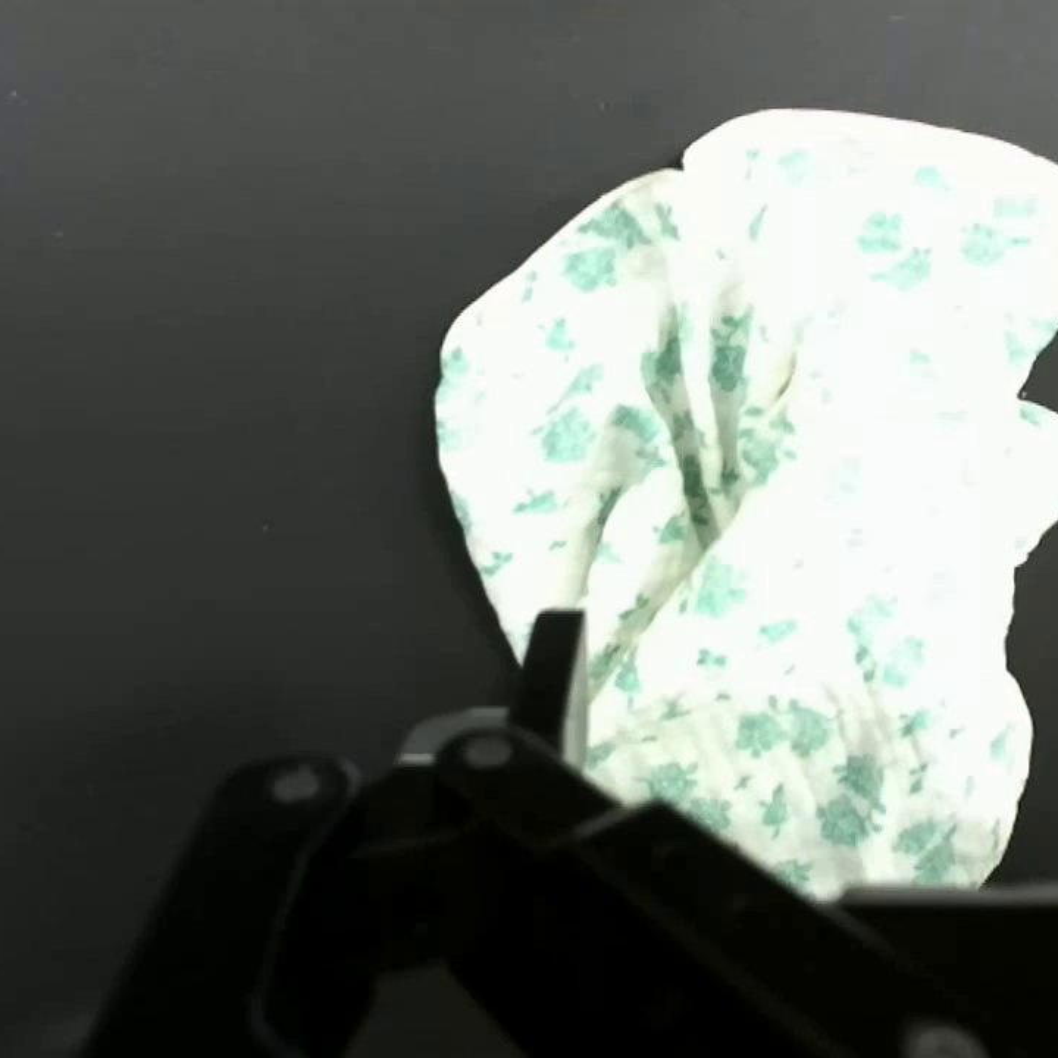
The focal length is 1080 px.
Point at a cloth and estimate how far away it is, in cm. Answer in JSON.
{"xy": [756, 465], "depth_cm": 26.0}
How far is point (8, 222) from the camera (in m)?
0.239
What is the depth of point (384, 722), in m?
0.284
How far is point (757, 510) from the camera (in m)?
0.249
